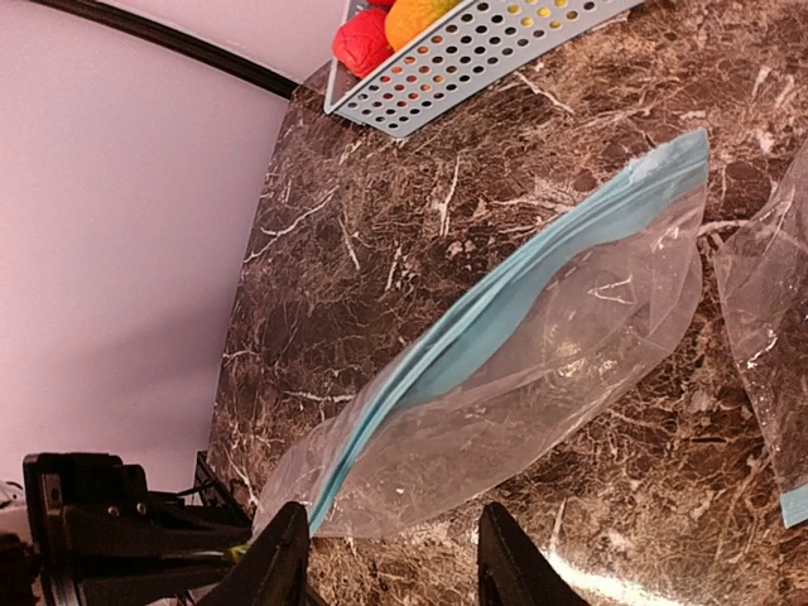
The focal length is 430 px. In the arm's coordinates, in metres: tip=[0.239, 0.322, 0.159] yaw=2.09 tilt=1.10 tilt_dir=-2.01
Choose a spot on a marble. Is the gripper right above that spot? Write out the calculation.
Marble: pixel (652, 508)
Going straight down, the gripper lands at: (619, 475)
Offset right in the picture: about 0.017 m
Offset up in the picture: about -0.019 m
Picture right, in the arm's axes = (cos(yaw), sin(yaw)) = (cos(2.09), sin(2.09)) = (-0.496, 0.868)
Picture up, in the arm's axes = (-sin(yaw), cos(yaw)) = (-0.868, -0.496)
Move = offset right * picture right + offset up * picture up = 0.017 * (-0.496, 0.868) + (-0.019) * (-0.868, -0.496) = (0.008, 0.024) m
Target = tip + move = (0.239, 0.322) + (0.008, 0.024) = (0.247, 0.346) m
Distance to move = sqrt(0.008^2 + 0.024^2) = 0.025 m
Lined up (within 0.02 m)? 0.025 >= 0.02, so no
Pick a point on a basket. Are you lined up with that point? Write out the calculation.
Basket: pixel (486, 38)
Going straight down, the gripper lands at: (619, 475)
Offset right in the picture: about -0.012 m
Offset up in the picture: about 0.292 m
Picture right, in the arm's axes = (cos(yaw), sin(yaw)) = (cos(2.09), sin(2.09)) = (-0.496, 0.868)
Picture up, in the arm's axes = (-sin(yaw), cos(yaw)) = (-0.868, -0.496)
Move = offset right * picture right + offset up * picture up = -0.012 * (-0.496, 0.868) + 0.292 * (-0.868, -0.496) = (-0.248, -0.155) m
Target = tip + move = (0.239, 0.322) + (-0.248, -0.155) = (-0.009, 0.167) m
Distance to move = sqrt((-0.248)^2 + (-0.155)^2) = 0.292 m
Lined up (within 0.02 m)? 0.292 >= 0.02, so no
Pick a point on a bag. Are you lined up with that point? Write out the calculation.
Bag: pixel (761, 264)
Going straight down, the gripper lands at: (619, 475)
Offset right in the picture: about 0.092 m
Offset up in the picture: about 0.083 m
Picture right, in the arm's axes = (cos(yaw), sin(yaw)) = (cos(2.09), sin(2.09)) = (-0.496, 0.868)
Picture up, in the arm's axes = (-sin(yaw), cos(yaw)) = (-0.868, -0.496)
Move = offset right * picture right + offset up * picture up = 0.092 * (-0.496, 0.868) + 0.083 * (-0.868, -0.496) = (-0.118, 0.039) m
Target = tip + move = (0.239, 0.322) + (-0.118, 0.039) = (0.121, 0.361) m
Distance to move = sqrt((-0.118)^2 + 0.039^2) = 0.124 m
Lined up (within 0.02 m)? 0.124 >= 0.02, so no
